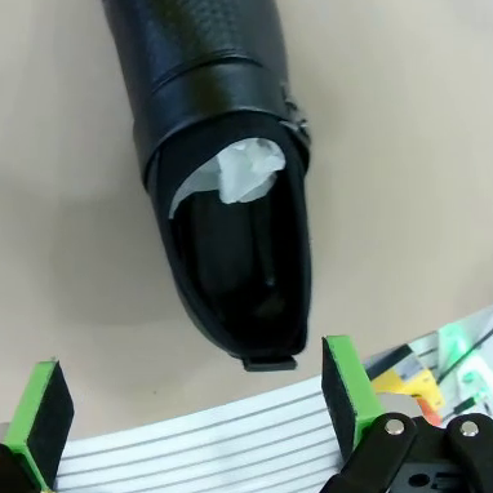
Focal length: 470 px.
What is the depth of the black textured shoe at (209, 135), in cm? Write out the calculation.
Actual size ≈ 6.8 cm
Endpoints: (139, 151), (300, 115)
Size in the image = sqrt((300 - 139)^2 + (151 - 115)^2) = 165 px
Distance = focal length * actual size / size in the image = 470 * 6.8 / 165 = 19.4 cm
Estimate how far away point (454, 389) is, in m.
0.504
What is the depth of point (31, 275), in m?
0.286
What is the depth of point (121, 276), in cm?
29.1
